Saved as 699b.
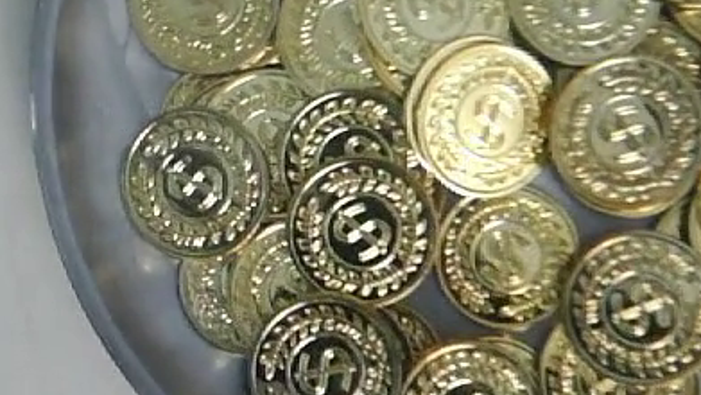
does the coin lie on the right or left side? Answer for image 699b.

left

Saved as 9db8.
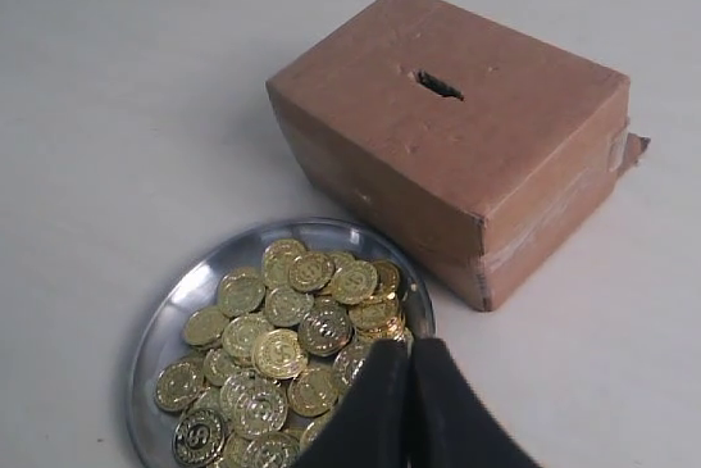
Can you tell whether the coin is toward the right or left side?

left

